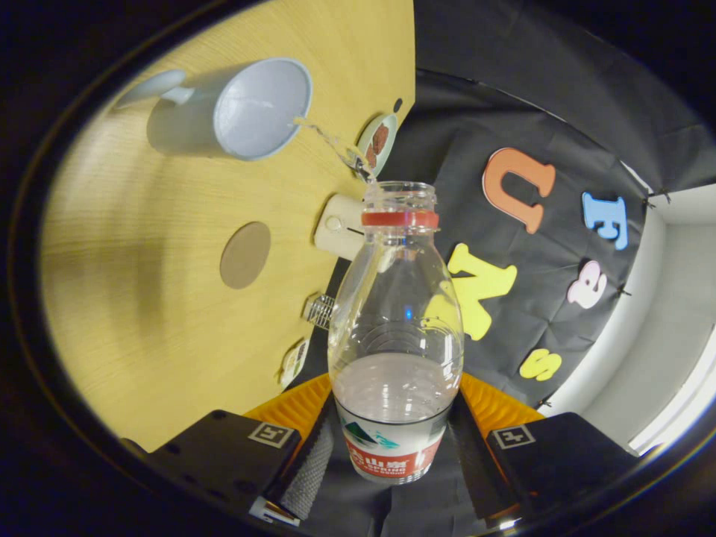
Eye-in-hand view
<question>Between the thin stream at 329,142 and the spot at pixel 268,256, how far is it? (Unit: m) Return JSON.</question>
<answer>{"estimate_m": 0.240}</answer>
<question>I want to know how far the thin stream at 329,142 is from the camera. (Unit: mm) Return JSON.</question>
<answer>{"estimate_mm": 366}</answer>
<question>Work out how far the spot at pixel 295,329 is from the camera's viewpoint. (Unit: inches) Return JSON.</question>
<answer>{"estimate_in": 24.8}</answer>
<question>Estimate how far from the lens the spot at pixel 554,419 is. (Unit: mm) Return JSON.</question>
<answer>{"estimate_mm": 52}</answer>
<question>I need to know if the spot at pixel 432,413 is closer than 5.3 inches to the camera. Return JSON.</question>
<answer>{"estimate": true}</answer>
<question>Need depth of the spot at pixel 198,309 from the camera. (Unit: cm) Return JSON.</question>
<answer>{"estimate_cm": 24.8}</answer>
